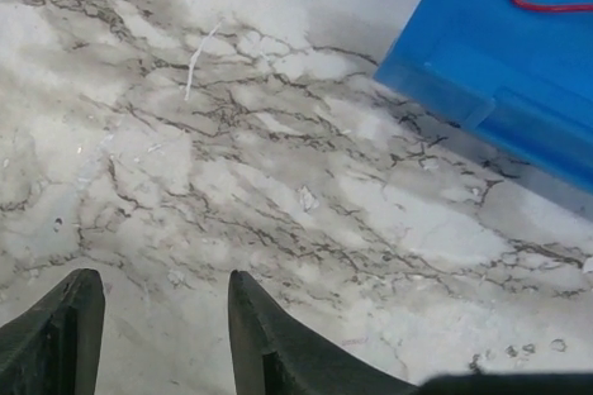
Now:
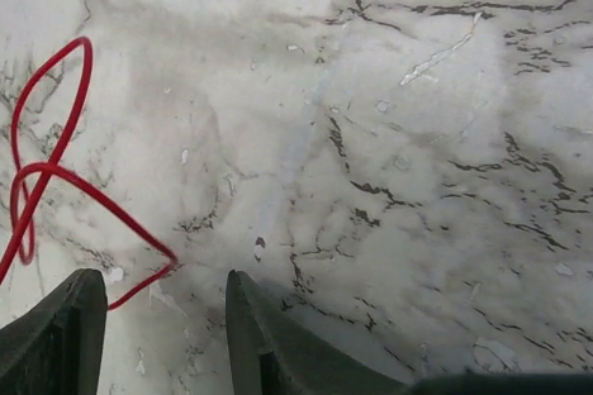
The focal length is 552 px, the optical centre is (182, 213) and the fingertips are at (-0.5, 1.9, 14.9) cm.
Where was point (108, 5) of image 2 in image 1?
out of view
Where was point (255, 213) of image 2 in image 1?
[57, 204]
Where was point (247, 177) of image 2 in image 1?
[53, 183]
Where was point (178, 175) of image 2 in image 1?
out of view
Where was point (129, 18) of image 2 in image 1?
out of view
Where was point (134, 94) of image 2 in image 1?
out of view
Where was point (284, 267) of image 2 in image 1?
[73, 236]
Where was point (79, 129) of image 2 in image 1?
out of view
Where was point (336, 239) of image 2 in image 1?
[106, 222]
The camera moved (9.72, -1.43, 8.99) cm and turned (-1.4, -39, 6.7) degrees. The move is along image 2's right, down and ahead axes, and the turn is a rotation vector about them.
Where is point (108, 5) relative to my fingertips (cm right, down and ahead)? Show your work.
Match in image 1: out of view, so can't triangulate
Estimated depth ≈ 20.3 cm
Right of the camera = (x - centre x) · depth / focal length = (108 - 182) · 20.3 / 552 = -2.7 cm
Down from the camera = (y - centre y) · depth / focal length = (5 - 213) · 20.3 / 552 = -7.6 cm
From the fingertips = (right, down, depth) - fingertips = (-2.7, -7.6, 20.3) - (-0.5, 1.9, 14.9) = (-2.2, -9.5, 5.4) cm
Would the fingertips close on that exact spot? no
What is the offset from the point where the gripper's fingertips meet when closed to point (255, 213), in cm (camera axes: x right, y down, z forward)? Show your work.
Match in image 1: (57, 204)
Lens distortion: small
With the camera's turn undone = (57, 204) rotated by (1.4, 39, -6.7) degrees = (452, 180)
Shift in x = 452 - 255 = 197 px
Pixels from centre = 452 - 182 = 270 px
Depth = (focal length · move right - pixels from centre · move ahead) / shift = (552 · 9.72 - 270 · 8.99) / 197 = (5365.44 - 2427.3) / 197 = 2938.14 / 197 = 14.9 cm
Right of the camera = (x - centre x) · depth / focal length = (255 - 182) · 14.9 / 552 = 2.0 cm
Down from the camera = (y - centre y) · depth / focal length = (213 - 213) · 14.9 / 552 = 0.0 cm
From the fingertips = (right, down, depth) - fingertips = (2.0, 0.0, 14.9) - (-0.5, 1.9, 14.9) = (2.5, -1.9, 0.0) cm
Would the fingertips close on that exact spot? maybe
